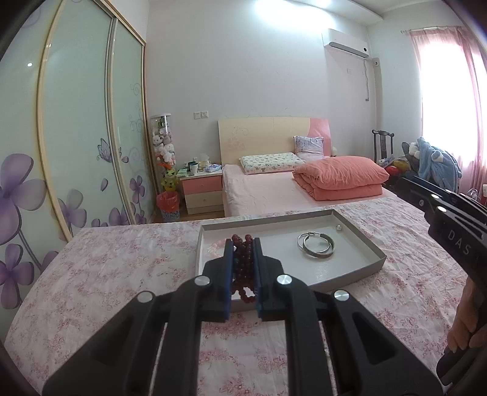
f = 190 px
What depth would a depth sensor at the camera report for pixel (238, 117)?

Maybe 2137 millimetres.

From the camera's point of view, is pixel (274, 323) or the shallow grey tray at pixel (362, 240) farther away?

Looks like the shallow grey tray at pixel (362, 240).

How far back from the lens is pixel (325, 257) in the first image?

Close to 321 millimetres.

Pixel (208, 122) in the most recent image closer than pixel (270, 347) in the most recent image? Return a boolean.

false

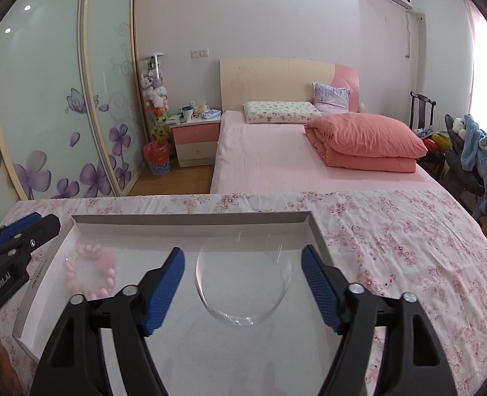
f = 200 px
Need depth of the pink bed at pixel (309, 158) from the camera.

Its depth is about 1071 millimetres.

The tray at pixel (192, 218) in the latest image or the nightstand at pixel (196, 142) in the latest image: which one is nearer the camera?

The tray is nearer the lens.

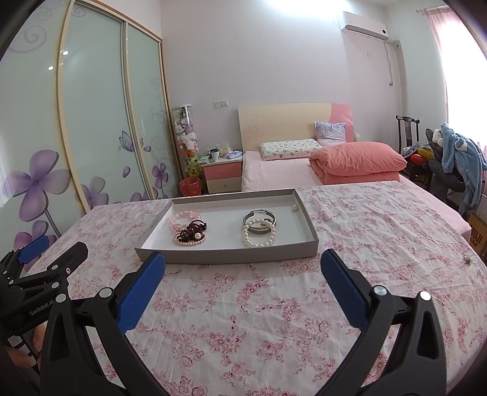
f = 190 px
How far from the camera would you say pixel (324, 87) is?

1967 millimetres, roughly.

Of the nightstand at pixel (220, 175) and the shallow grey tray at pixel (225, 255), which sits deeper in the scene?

I'd go with the nightstand.

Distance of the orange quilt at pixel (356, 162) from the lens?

1079 millimetres from the camera.

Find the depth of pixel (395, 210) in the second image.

Roughly 255 millimetres from the viewpoint.

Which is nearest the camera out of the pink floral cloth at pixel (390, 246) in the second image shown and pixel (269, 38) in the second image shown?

The pink floral cloth at pixel (390, 246) in the second image shown is closer.

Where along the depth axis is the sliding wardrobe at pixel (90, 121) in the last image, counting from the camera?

Close to 901 millimetres.

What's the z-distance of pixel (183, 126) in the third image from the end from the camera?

2071 millimetres or so.

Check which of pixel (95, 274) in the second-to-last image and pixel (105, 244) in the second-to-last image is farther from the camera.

The farther one is pixel (105, 244) in the second-to-last image.

